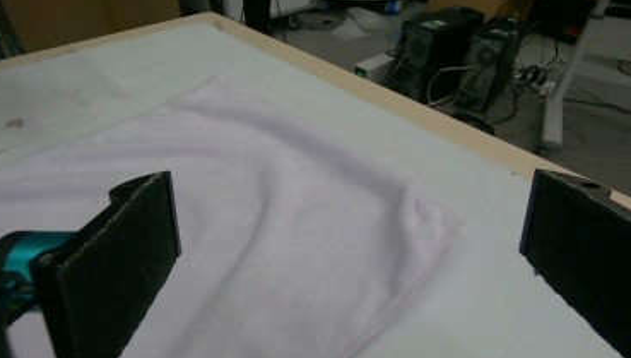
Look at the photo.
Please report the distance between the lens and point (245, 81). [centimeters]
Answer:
49.9 cm
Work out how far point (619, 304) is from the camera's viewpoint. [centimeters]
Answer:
7.0 cm
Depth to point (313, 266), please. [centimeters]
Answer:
27.4 cm
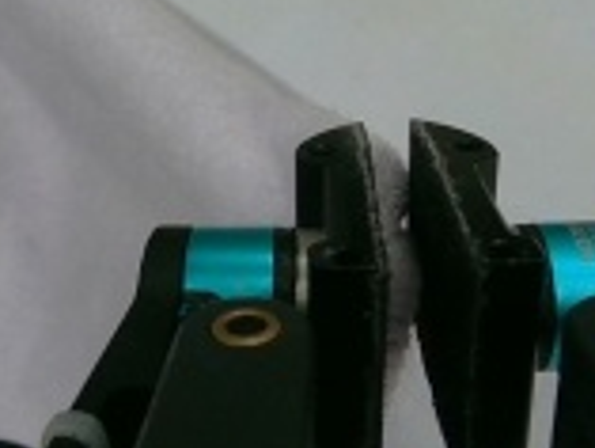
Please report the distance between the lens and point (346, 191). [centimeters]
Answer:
9.3 cm
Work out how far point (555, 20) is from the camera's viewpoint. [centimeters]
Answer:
23.8 cm
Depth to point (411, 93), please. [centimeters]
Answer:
23.9 cm
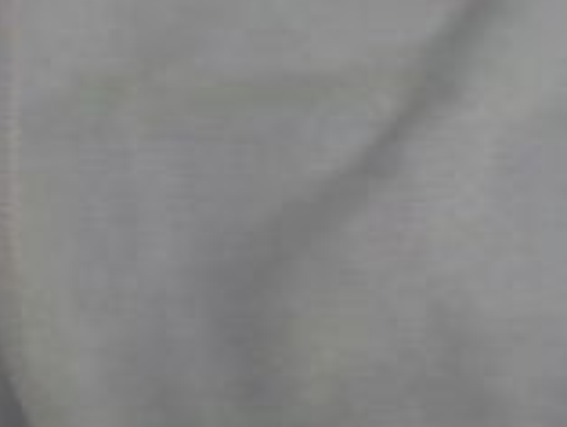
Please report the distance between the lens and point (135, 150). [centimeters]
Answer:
19.4 cm
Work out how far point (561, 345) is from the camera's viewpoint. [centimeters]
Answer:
19.3 cm
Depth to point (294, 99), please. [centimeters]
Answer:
21.6 cm
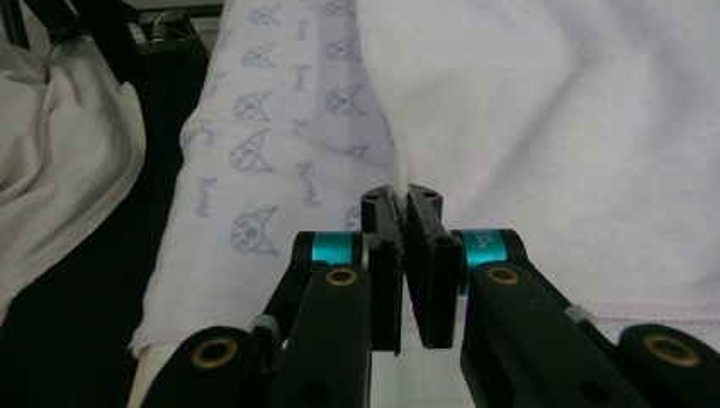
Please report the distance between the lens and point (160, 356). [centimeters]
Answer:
16.4 cm
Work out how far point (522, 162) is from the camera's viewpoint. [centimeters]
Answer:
19.3 cm
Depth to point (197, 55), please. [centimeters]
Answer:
110.2 cm
